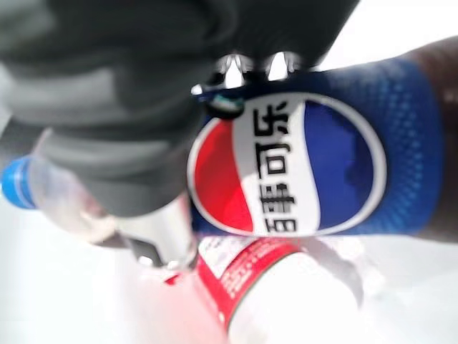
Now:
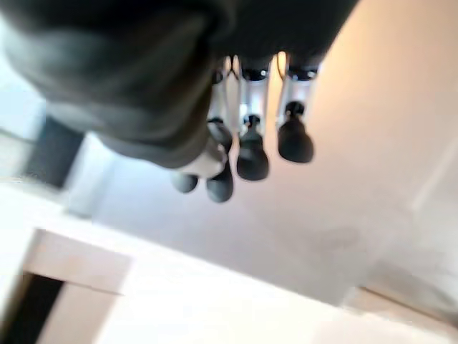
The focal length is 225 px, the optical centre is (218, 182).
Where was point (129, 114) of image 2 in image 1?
on the gripper
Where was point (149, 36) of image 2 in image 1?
on the gripper
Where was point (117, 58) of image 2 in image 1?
on the gripper
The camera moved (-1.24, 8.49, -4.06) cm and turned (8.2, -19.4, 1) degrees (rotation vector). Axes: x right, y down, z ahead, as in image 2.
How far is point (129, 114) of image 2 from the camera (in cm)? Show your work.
Same point in image 1: it moves with the camera, so can't triangulate
Estimated depth ≈ 5.6 cm
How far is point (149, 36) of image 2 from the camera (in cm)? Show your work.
Same point in image 1: it moves with the camera, so can't triangulate
Estimated depth ≈ 4.6 cm
